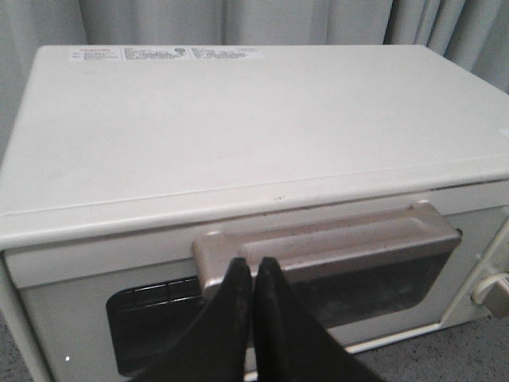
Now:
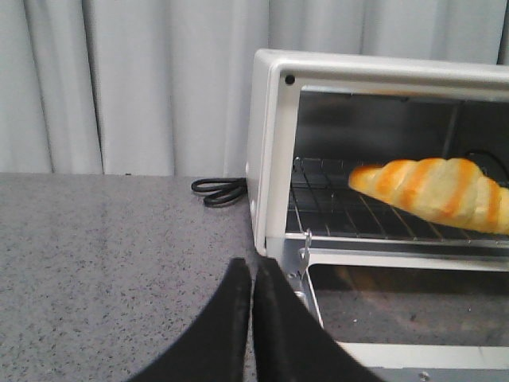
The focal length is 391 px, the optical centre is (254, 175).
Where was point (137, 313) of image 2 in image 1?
out of view
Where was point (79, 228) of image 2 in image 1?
out of view
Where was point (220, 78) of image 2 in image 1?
[11, 64]
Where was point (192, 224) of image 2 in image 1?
out of view
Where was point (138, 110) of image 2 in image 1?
out of view
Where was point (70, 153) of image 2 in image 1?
out of view
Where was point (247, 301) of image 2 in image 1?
on the gripper
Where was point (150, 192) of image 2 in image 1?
out of view
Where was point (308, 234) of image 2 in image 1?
out of view
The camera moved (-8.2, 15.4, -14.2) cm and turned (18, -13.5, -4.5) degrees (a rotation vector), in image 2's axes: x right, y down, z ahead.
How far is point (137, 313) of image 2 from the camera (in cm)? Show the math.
In image 1: out of view, so can't triangulate
Estimated depth: about 32.5 cm
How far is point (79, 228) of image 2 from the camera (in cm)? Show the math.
In image 1: out of view, so can't triangulate
Estimated depth: about 45.6 cm
